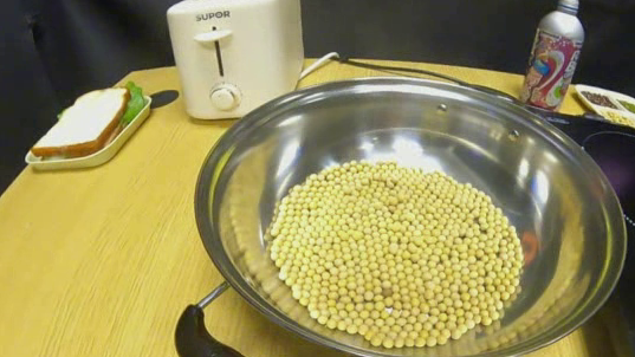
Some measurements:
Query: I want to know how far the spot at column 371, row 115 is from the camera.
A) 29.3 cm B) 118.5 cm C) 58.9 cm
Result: A
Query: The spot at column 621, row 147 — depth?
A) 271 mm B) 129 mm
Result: A
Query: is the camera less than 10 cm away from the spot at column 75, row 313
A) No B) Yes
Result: A
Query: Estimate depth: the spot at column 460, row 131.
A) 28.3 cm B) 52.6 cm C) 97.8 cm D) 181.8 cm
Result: A
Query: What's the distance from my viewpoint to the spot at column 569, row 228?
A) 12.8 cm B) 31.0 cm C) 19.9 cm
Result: C
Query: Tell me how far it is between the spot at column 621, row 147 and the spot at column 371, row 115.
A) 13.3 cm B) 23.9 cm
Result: B
